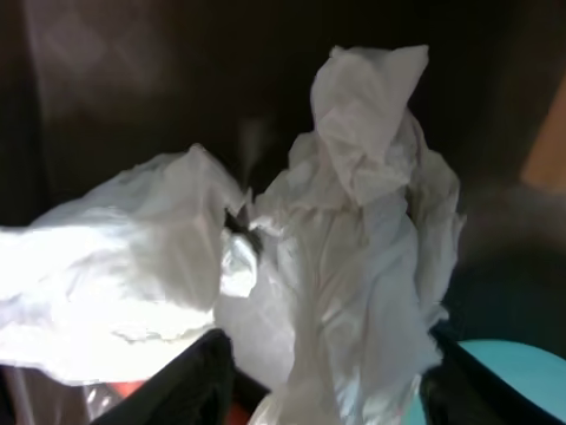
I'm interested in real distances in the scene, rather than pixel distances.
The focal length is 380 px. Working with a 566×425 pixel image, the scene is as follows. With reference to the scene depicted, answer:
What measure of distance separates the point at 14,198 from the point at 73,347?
0.167 ft

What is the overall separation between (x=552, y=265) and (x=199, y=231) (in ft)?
0.366

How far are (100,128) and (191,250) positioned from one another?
0.162ft

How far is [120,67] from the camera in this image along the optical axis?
10.7 cm

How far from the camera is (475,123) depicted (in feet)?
0.338

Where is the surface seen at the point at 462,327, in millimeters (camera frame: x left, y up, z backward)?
(-64, -41, -130)

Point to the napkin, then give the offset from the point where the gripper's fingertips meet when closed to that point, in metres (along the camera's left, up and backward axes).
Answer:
(353, 236), offset (-0.006, 0.029, 0.017)

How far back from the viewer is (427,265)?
0.271 ft

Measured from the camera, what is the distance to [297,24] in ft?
0.323

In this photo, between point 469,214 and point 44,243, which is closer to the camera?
point 44,243

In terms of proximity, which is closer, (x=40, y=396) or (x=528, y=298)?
(x=528, y=298)

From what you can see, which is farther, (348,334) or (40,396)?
(40,396)

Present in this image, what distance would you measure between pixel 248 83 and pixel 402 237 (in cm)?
5.9

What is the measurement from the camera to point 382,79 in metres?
0.072

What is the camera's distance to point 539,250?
0.380 feet

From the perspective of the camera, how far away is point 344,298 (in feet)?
0.244

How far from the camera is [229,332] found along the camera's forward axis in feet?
0.457

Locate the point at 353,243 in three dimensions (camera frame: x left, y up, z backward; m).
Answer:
(-0.014, -0.006, -0.077)
